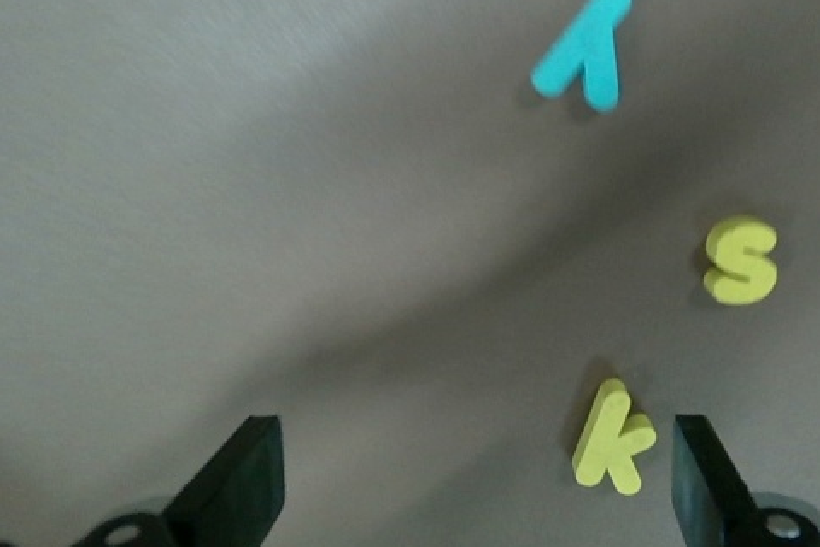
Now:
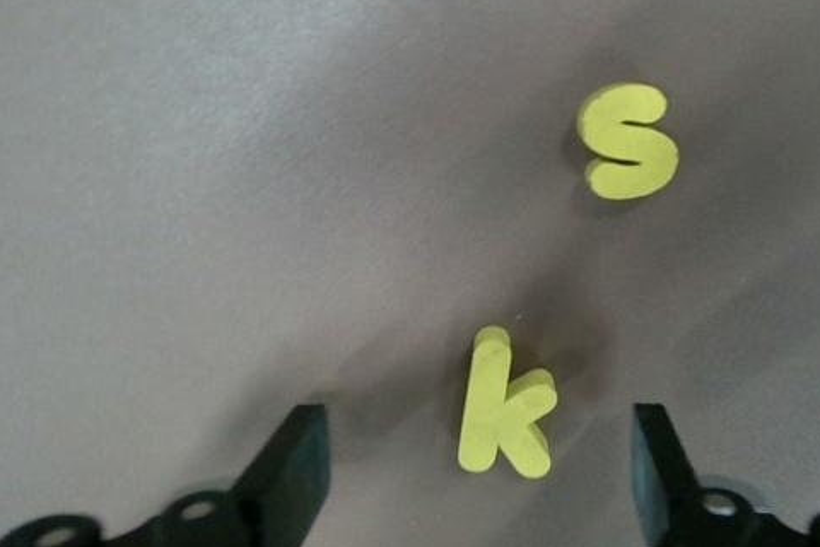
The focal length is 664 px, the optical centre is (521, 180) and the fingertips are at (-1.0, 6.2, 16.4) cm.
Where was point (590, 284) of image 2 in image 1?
[692, 358]
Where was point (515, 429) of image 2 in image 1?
[621, 458]
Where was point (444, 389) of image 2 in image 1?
[569, 420]
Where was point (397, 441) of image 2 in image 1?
[522, 455]
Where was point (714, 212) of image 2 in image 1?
[790, 320]
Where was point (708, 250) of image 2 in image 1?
[780, 346]
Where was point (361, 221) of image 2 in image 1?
[534, 290]
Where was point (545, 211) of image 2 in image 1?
[671, 302]
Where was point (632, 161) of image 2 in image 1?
[743, 278]
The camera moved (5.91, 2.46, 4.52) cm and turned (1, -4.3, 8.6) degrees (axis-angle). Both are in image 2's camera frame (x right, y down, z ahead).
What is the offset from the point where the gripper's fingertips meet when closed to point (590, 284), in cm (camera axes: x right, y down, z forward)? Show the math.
In image 1: (692, 358)
Lens distortion: small
With the camera's turn undone = (692, 358) rotated by (-1, 4.3, -8.6) degrees = (774, 343)
Parallax in x = 774 − 590 = 184 px
Pixels from centre = 774 − 521 = 253 px
Depth = (focal length × move right − pixels from centre × move ahead) ÷ parallax = (664 × 5.91 − 253 × 4.52) ÷ 184 = (3924.24 − 1143.56) ÷ 184 = 2780.68 ÷ 184 = 15.1 cm
Right of the camera = (x − centre x) × depth ÷ focal length = (590 − 521) × 15.1 ÷ 664 = 1.6 cm
Down from the camera = (y − centre y) × depth ÷ focal length = (284 − 180) × 15.1 ÷ 664 = 2.4 cm
From the fingertips = (right, down, depth) − fingertips = (1.6, 2.4, 15.1) − (-1.0, 6.2, 16.4) = (2.6, -3.8, -1.3) cm
Would the fingertips close on that exact spot? no
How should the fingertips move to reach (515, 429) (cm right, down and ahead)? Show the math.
In image 1: (621, 458)
Lens distortion: small
With the camera's turn undone = (621, 458) rotated by (-1, 4.3, -8.6) degrees = (716, 454)
Parallax in x = 716 − 515 = 201 px
Pixels from centre = 716 − 521 = 195 px
Depth = (focal length × move right − pixels from centre × move ahead) ÷ parallax = (664 × 5.91 − 195 × 4.52) ÷ 201 = (3924.24 − 881.4) ÷ 201 = 3042.84 ÷ 201 = 15.1 cm
Right of the camera = (x − centre x) × depth ÷ focal length = (515 − 521) × 15.1 ÷ 664 = -0.1 cm
Down from the camera = (y − centre y) × depth ÷ focal length = (429 − 180) × 15.1 ÷ 664 = 5.7 cm
From the fingertips = (right, down, depth) − fingertips = (-0.1, 5.7, 15.1) − (-1.0, 6.2, 16.4) = (0.9, -0.5, -1.3) cm
Would the fingertips close on that exact spot? yes
